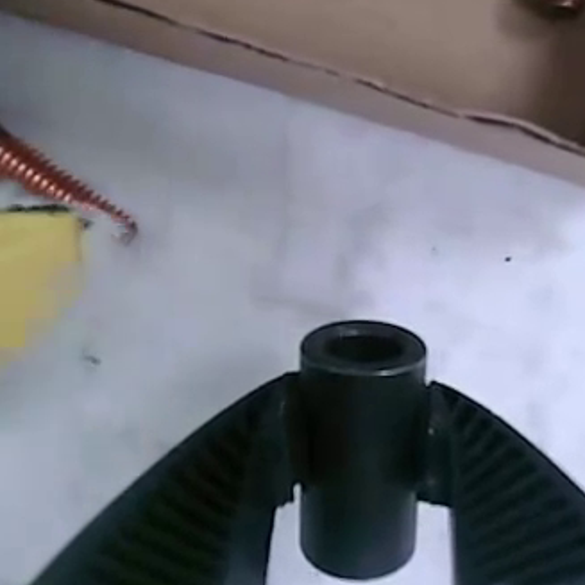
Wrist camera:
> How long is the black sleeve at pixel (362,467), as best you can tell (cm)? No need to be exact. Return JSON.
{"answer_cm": 4}
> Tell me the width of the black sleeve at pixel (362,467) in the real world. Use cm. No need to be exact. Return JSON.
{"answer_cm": 2}
